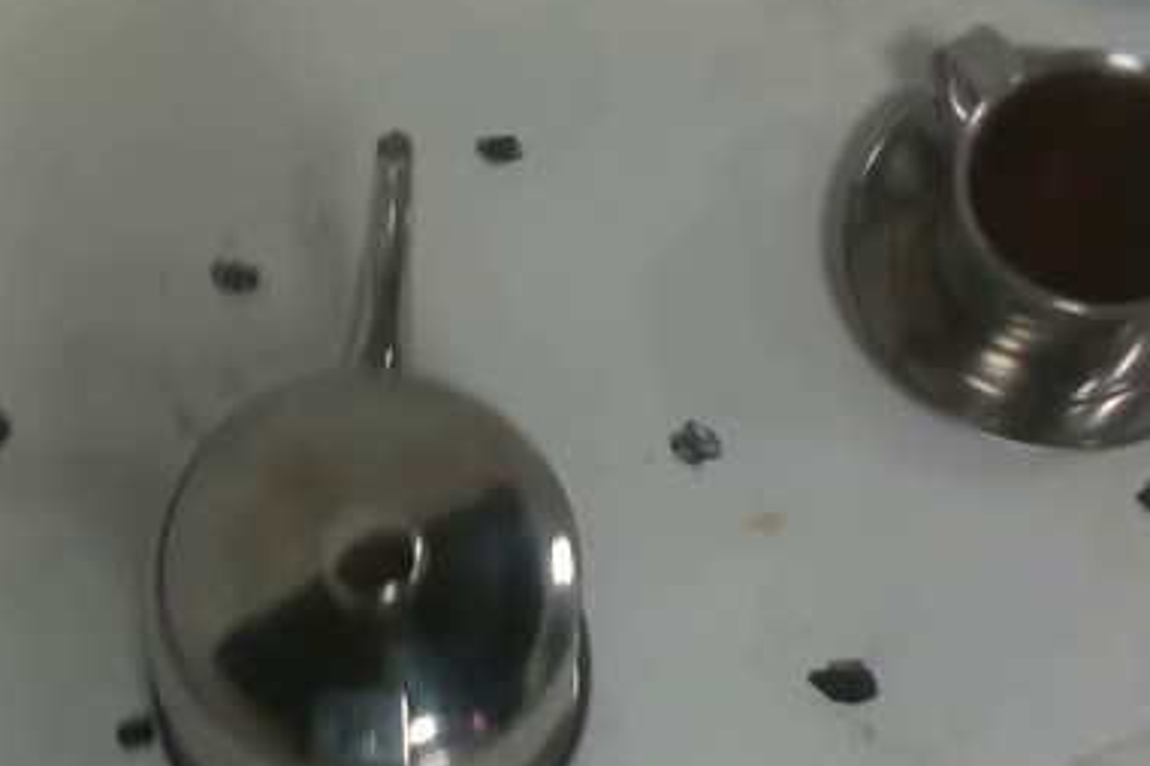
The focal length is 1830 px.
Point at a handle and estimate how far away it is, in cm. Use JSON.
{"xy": [979, 61], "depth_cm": 38.7}
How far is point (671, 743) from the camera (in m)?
0.394
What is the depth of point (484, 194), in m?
0.419
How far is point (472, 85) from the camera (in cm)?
42.5
